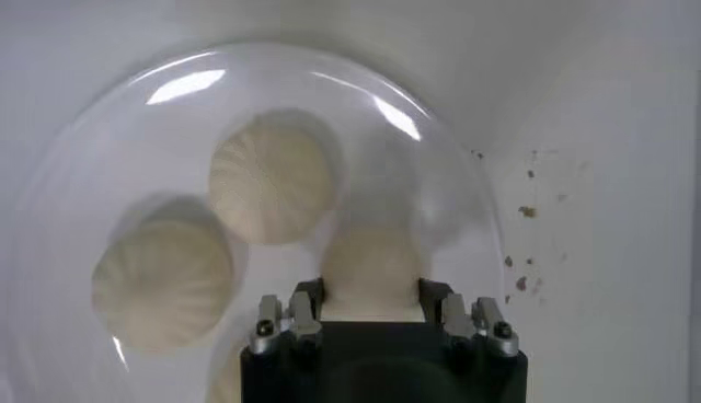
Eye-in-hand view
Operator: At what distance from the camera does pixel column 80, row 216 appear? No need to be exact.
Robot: 23 cm.
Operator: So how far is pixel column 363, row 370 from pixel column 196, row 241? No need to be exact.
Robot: 14 cm.
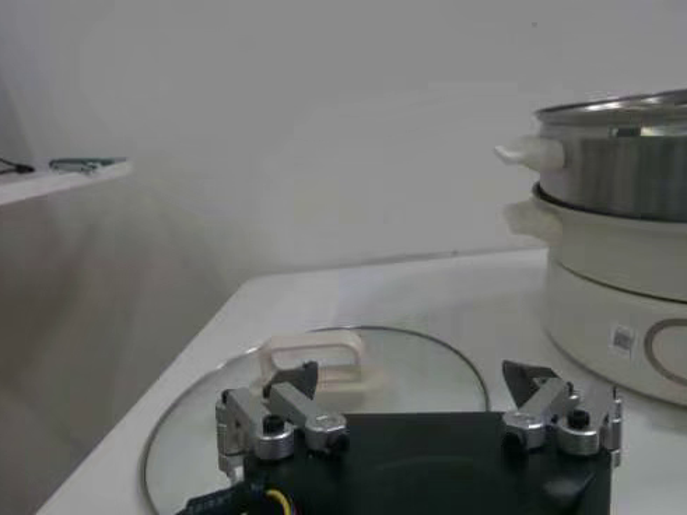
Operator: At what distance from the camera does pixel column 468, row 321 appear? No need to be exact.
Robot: 52 cm.
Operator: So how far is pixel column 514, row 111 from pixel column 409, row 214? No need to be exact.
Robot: 22 cm.
